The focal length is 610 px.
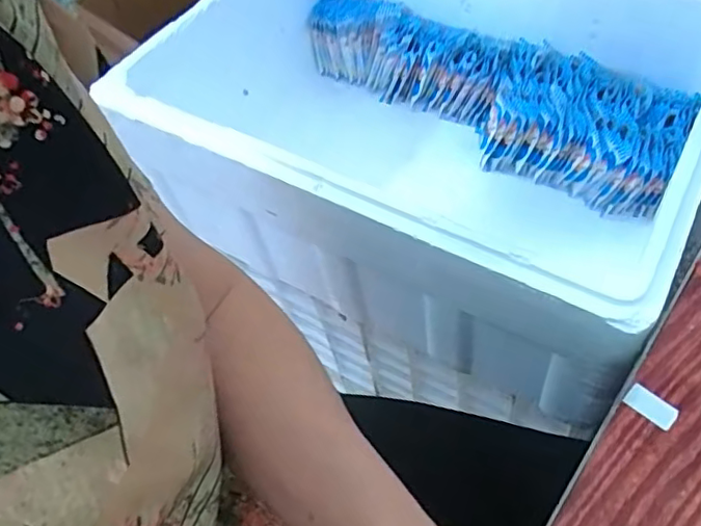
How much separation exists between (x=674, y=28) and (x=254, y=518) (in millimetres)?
614

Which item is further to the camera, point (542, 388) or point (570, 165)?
point (570, 165)

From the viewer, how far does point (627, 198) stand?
2.204 feet

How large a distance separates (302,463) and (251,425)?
0.034m

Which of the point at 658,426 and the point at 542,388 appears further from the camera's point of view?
the point at 542,388

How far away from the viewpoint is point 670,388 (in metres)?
0.395

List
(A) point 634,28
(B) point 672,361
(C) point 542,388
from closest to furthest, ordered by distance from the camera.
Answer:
(B) point 672,361, (C) point 542,388, (A) point 634,28

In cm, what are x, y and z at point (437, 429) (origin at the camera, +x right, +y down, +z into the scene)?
(8.6, 15.9, 58.8)

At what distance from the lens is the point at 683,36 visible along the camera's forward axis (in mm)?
605

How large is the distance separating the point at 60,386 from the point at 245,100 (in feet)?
2.081

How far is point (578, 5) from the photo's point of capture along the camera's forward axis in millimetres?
652

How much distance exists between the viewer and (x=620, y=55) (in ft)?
2.222

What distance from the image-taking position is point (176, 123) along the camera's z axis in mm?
566

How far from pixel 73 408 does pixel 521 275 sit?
12.31 inches

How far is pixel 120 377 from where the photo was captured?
243 mm

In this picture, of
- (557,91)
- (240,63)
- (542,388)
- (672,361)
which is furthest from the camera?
(240,63)

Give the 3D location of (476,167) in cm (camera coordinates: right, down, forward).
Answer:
(16.7, -12.6, 78.0)

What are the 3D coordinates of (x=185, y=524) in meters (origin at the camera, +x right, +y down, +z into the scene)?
(-0.078, 0.126, 0.316)

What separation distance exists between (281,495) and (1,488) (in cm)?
14.2

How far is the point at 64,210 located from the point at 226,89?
22.88 inches

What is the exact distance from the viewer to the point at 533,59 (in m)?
0.726

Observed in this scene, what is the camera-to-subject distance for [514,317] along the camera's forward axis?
1.597 ft
